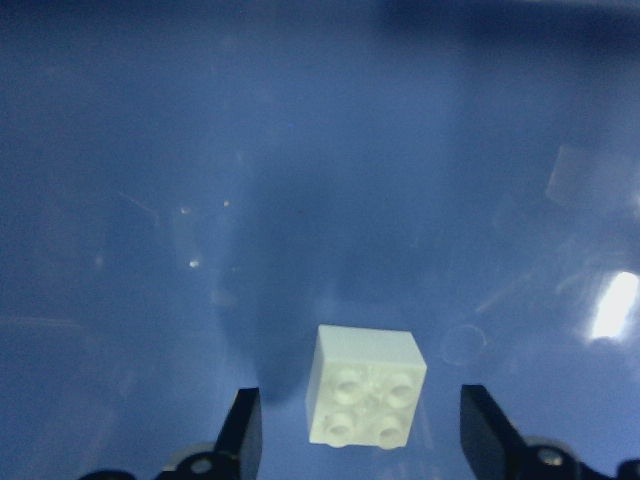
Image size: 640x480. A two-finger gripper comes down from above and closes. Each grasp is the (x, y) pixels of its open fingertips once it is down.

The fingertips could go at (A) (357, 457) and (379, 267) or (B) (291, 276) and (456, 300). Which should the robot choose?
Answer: A

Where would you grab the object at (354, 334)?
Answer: [[278, 364], [433, 376]]

